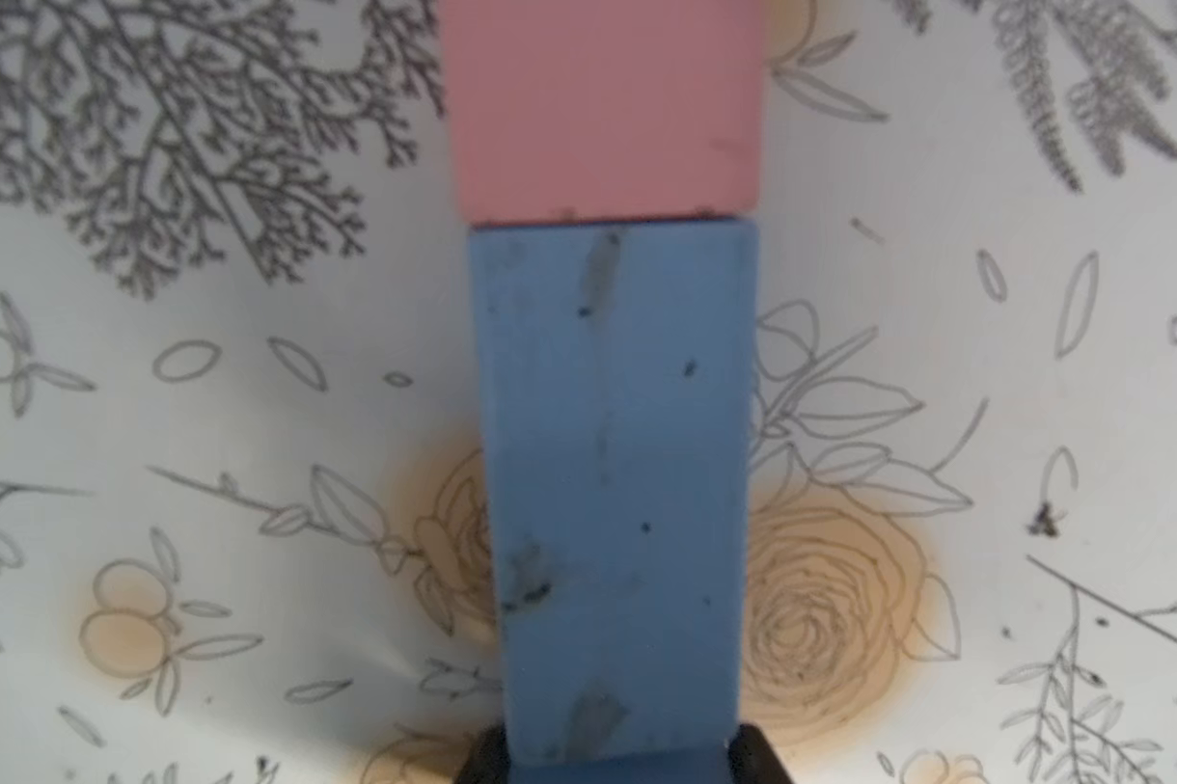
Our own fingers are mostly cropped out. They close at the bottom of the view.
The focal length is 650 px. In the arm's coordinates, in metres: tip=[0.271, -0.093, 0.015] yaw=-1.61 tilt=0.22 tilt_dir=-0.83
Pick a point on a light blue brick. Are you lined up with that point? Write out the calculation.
Light blue brick: at (616, 464)
Spot straight below the gripper: (610, 754)
Offset right in the picture ≈ -0.001 m
Offset up in the picture ≈ 0.049 m
Picture right, in the arm's axes = (cos(yaw), sin(yaw)) = (cos(-1.61), sin(-1.61)) = (-0.039, -0.999)
Picture up, in the arm's axes = (-sin(yaw), cos(yaw)) = (0.999, -0.039)
Move = offset right × picture right + offset up × picture up = -0.001 × (-0.039, -0.999) + 0.049 × (0.999, -0.039) = (0.049, -0.001) m
New position = tip + move = (0.271, -0.093) + (0.049, -0.001) = (0.320, -0.094) m
Length of the move = √(0.049² + (-0.001)²) = 0.049 m
Lined up (within 0.02 m)? 0.049 ≥ 0.02, so no
